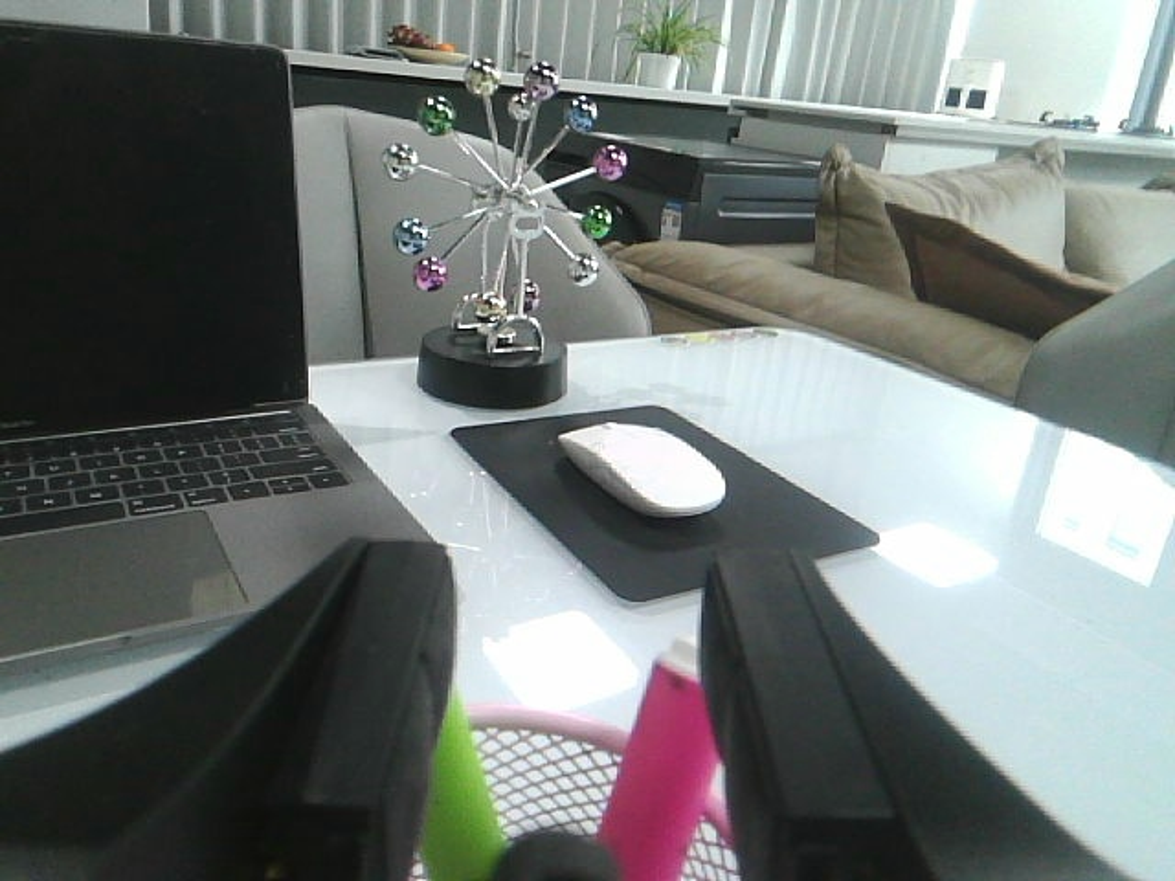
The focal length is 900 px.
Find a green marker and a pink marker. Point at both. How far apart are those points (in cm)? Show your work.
Green marker: at (463, 843), depth ≈ 12.9 cm
Pink marker: at (654, 808), depth ≈ 14.9 cm
Difference in the image plane ≈ 2.9 cm
Depth difference = 14.9 − 12.9 = 2.0 cm
Total distance = √(difference in the image plane² + depth difference²) = √(2.9² + 2.0²) = 3.5 cm
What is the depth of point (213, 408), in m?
0.52
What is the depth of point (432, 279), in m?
0.60
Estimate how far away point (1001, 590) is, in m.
0.44
